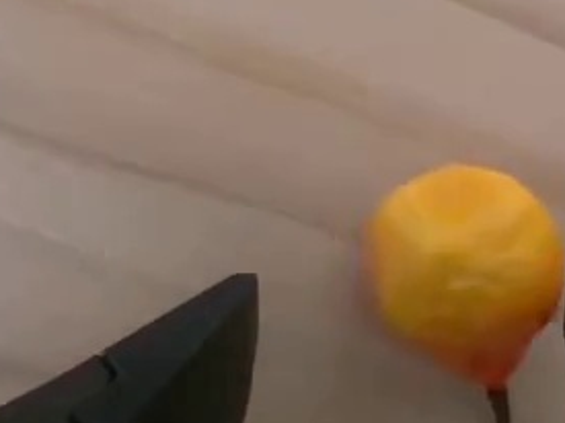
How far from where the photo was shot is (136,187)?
0.399 ft

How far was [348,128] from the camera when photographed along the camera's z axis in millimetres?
123

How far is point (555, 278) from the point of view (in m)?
0.10

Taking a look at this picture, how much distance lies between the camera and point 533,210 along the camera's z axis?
9.7cm

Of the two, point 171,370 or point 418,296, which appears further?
point 418,296

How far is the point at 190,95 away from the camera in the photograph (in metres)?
0.12

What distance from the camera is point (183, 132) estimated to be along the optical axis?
123 millimetres

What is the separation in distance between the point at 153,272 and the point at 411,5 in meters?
0.07

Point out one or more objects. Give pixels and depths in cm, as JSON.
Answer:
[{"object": "orange fruit", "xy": [465, 270], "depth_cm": 9.4}]

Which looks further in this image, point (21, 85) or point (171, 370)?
point (21, 85)

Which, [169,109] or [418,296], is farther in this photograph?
[169,109]

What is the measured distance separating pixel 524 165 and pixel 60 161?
85 millimetres

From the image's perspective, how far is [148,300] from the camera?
119mm

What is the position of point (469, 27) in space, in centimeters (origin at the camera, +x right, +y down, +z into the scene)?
(3.7, -3.6, 12.6)

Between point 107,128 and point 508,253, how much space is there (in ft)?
0.24

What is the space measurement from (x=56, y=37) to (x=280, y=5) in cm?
4.1

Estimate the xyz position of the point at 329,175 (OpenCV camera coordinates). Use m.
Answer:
(0.009, -0.007, 0.122)

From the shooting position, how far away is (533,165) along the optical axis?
12.3 cm
